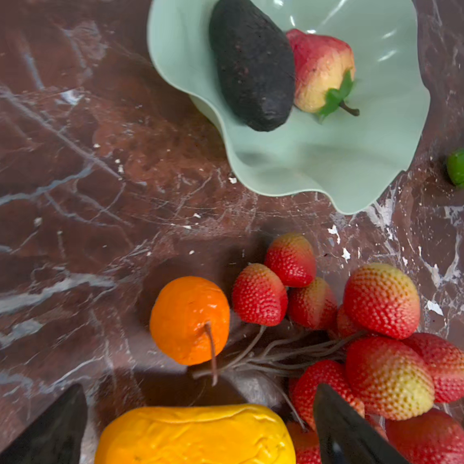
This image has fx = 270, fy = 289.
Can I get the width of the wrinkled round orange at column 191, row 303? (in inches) Something like 1.8 in.
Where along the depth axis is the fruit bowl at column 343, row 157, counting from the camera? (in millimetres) 217 mm or so.
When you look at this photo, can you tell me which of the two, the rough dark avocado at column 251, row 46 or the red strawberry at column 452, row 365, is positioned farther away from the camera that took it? The rough dark avocado is more distant.
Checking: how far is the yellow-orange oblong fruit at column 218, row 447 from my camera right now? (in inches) Estimated at 5.8 in.
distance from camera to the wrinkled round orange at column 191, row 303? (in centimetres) That's 15.5 cm.
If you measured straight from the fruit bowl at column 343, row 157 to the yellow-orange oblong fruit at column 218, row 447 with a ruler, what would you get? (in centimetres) Approximately 20.8 cm.
